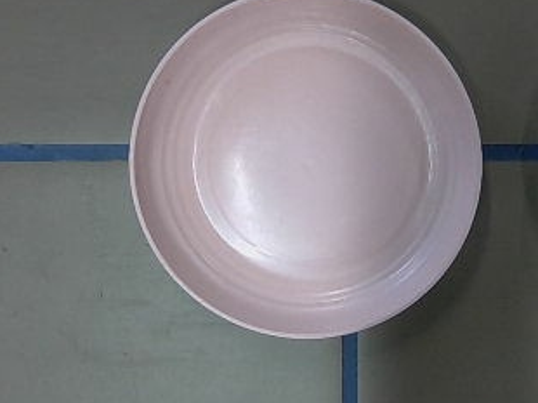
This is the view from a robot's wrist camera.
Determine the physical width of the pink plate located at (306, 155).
Maybe 202 millimeters.
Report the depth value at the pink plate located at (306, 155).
That's 482 millimeters.
